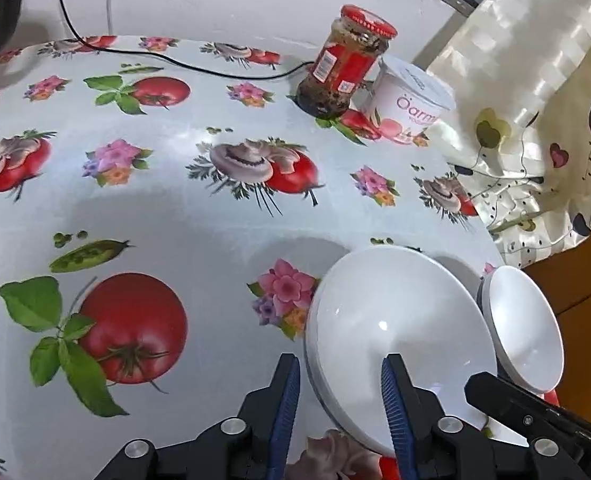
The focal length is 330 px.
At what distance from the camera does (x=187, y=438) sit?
14.1cm

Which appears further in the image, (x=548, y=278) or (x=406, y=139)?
(x=548, y=278)

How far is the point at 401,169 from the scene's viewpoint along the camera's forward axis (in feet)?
1.213

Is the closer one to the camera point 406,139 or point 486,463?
point 486,463

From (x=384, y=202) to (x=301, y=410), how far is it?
0.217 metres

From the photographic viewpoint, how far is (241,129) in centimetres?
30.4

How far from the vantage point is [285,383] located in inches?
3.89

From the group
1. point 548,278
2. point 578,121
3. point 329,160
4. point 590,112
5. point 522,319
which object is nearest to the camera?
point 522,319

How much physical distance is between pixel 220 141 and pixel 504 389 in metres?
0.284

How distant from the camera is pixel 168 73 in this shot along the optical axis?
0.327m

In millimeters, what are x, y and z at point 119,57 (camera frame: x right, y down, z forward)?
(-227, -235, 320)

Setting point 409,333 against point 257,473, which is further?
point 409,333

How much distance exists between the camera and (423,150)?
0.431 m

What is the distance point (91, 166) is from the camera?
21.8 centimetres

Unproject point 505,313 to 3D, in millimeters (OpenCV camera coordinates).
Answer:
(187, 62, 242)

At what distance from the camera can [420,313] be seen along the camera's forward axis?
6.85 inches

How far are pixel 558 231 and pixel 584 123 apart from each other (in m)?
0.212

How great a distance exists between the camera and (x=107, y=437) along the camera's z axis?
12.5cm

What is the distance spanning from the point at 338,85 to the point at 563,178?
486mm

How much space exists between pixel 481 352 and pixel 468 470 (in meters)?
0.128

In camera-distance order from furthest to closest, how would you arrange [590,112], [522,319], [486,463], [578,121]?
[578,121], [590,112], [522,319], [486,463]

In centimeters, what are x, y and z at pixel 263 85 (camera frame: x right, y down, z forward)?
(-4.4, -19.4, 37.4)

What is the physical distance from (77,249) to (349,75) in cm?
30.5
